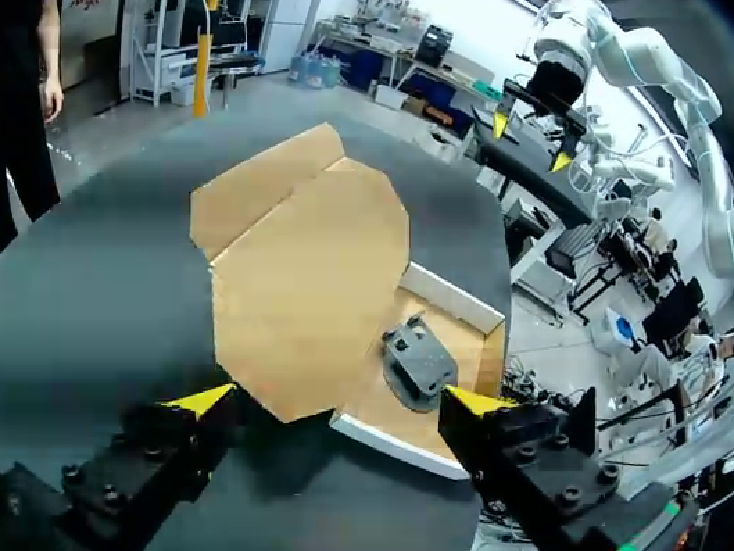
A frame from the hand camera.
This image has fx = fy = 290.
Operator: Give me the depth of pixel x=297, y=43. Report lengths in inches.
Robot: 128 inches
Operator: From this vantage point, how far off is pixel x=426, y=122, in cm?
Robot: 360 centimeters
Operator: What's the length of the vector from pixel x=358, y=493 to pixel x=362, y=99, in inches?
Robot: 162 inches
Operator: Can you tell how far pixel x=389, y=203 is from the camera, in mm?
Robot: 310 millimeters
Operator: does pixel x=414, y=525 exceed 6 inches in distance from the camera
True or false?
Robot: True
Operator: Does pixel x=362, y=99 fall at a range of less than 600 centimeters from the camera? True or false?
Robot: True
